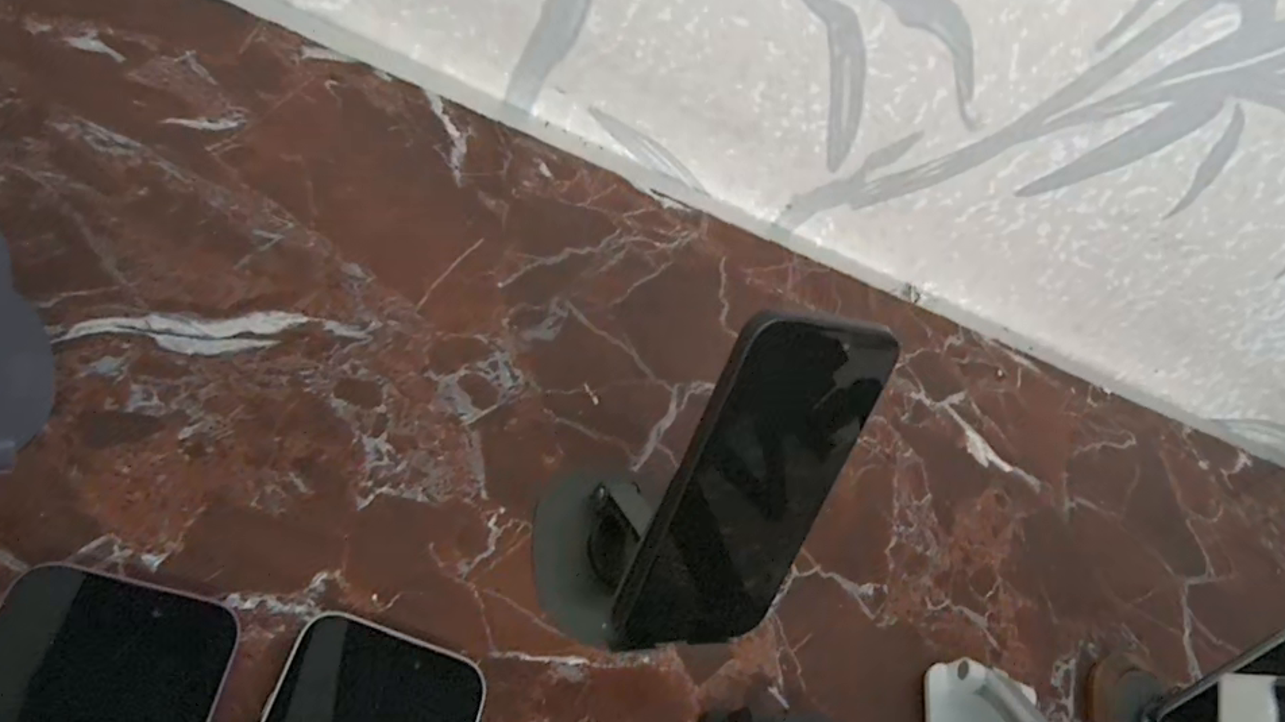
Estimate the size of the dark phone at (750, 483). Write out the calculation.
Physical size ≈ 14.4 cm
Edges: (672, 641), (832, 321)
Apparent size = √((832 - 672)² + (641 - 321)²) = 358 px
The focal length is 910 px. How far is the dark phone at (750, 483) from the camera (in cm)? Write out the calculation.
Distance = focal length · physical size / apparent size = 910 · 14.4 / 358 = 36.6 cm
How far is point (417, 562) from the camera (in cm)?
37.2
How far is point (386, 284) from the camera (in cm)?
43.9
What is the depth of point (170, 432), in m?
0.352
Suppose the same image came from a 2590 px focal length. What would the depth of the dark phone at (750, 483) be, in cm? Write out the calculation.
Distance = focal length · physical size / apparent size = 2590 · 14.4 / 358 = 104.2 cm
